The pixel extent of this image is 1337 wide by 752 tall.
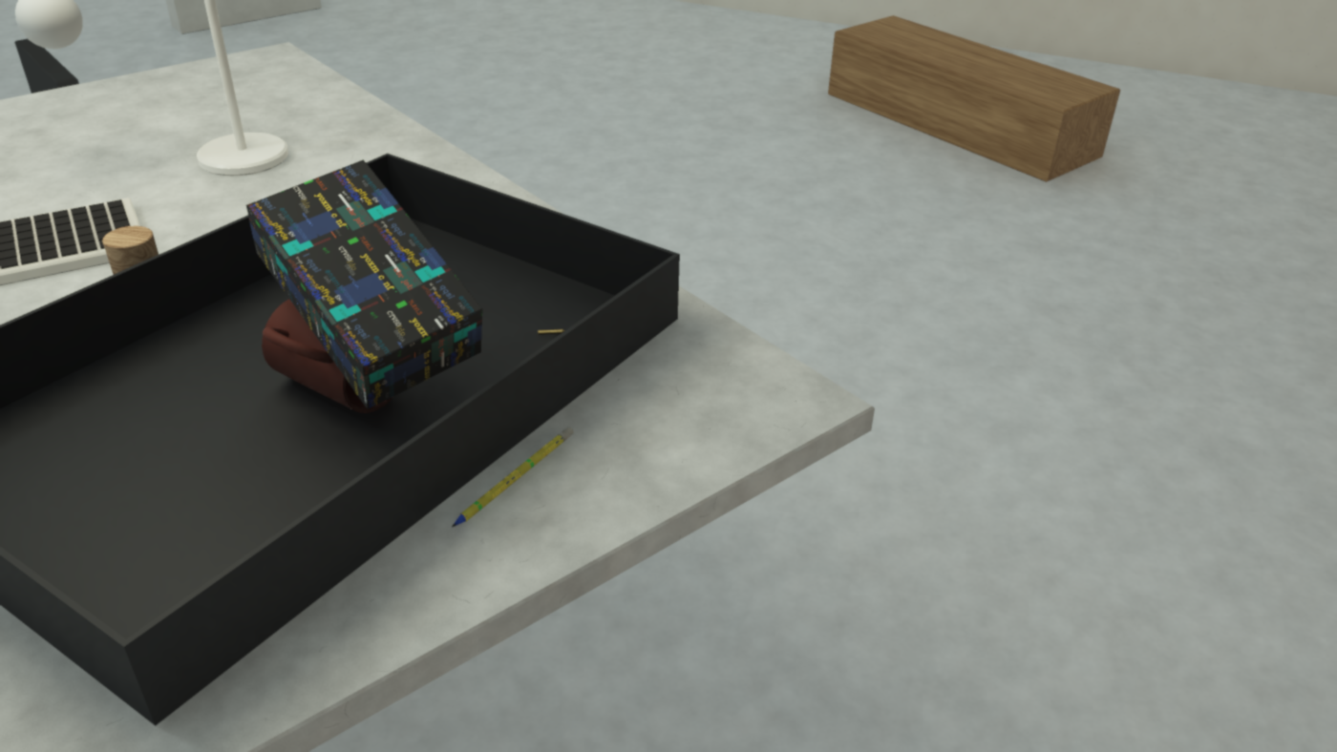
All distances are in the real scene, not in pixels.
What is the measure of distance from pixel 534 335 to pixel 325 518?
0.35 metres

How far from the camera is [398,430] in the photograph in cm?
93.8

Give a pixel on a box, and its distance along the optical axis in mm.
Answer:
[366,282], 874 mm

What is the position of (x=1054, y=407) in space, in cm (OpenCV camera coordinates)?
(74.2, 6.0, 208.7)

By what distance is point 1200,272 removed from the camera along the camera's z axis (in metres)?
2.53

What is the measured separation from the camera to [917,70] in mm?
3111

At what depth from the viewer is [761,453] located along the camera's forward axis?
3.046 feet

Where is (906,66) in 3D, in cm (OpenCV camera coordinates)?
(68.7, -89.4, 313.5)

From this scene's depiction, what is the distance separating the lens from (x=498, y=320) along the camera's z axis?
1087mm

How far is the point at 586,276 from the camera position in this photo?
1.14m

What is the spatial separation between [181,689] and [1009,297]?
2.06 meters

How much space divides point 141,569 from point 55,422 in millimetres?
223

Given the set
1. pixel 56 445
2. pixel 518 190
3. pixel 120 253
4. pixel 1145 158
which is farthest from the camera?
pixel 1145 158

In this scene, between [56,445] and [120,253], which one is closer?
[56,445]

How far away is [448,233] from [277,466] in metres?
0.42

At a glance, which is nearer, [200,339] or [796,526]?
[200,339]

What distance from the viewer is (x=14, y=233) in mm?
1189

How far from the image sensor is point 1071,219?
2.74m
